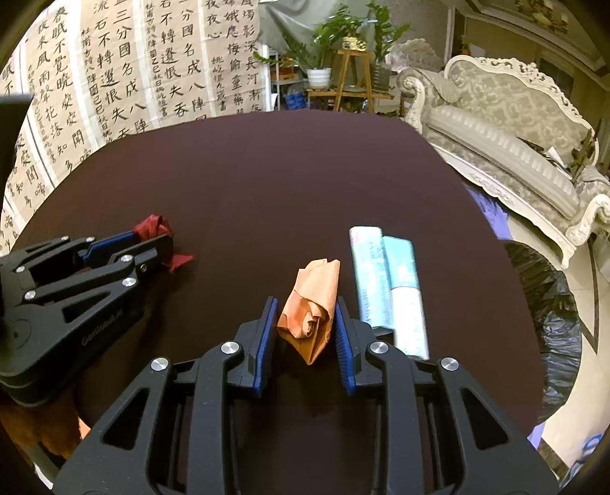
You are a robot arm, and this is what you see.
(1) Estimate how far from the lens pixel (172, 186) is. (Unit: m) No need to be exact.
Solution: 0.23m.
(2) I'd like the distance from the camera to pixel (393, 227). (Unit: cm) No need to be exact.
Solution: 19cm.
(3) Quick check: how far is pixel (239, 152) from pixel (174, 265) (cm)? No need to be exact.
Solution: 19cm.
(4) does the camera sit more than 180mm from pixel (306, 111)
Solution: Yes.
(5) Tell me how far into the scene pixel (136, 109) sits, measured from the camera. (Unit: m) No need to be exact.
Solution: 0.73m.
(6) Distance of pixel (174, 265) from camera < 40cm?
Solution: Yes.
